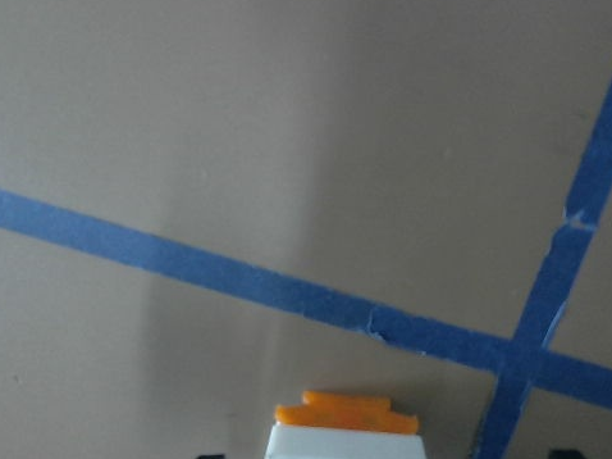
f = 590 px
**Depth estimate for the spot at pixel (104, 9), please. (Unit: cm) A rough figure will do.**
15 cm.

**How far back from the lens is the spot at pixel (241, 14)? (Unit: cm) A rough figure will do.**
14 cm.

**How far back from the lens is the spot at pixel (199, 386)? (Unit: cm) A rough figure will do.**
16 cm.

**Judge whether the spot at pixel (482, 257) lies more than 6.3 cm away from the camera.**
Yep.

**What's the z-distance of the spot at pixel (223, 103) from the camera? (Unit: cm) A rough figure will do.**
15 cm.

